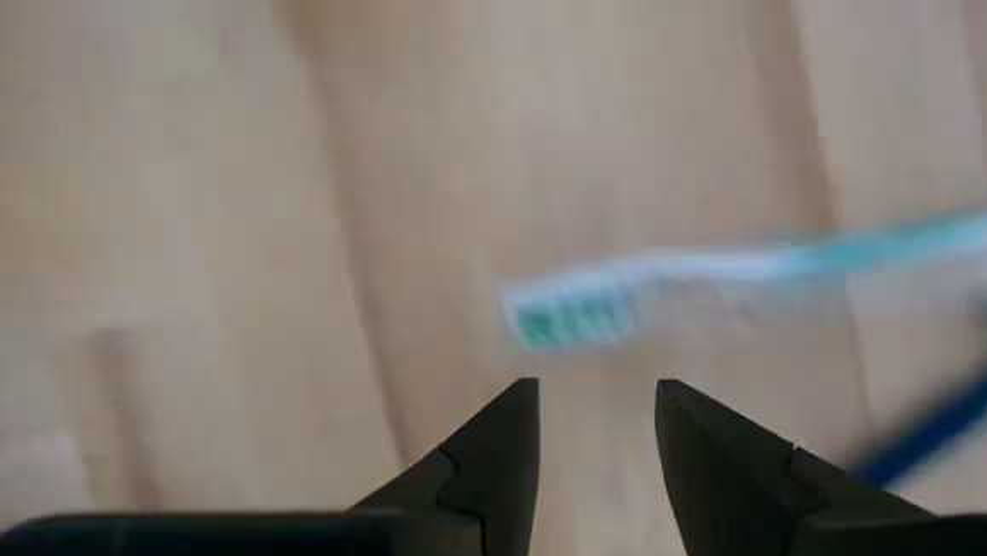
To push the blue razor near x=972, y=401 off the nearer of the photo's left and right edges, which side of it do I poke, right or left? Left.
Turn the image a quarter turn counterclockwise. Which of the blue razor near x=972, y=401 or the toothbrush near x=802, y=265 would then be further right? The blue razor.
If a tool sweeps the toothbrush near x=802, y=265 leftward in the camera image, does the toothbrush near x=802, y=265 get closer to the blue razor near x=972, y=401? No.
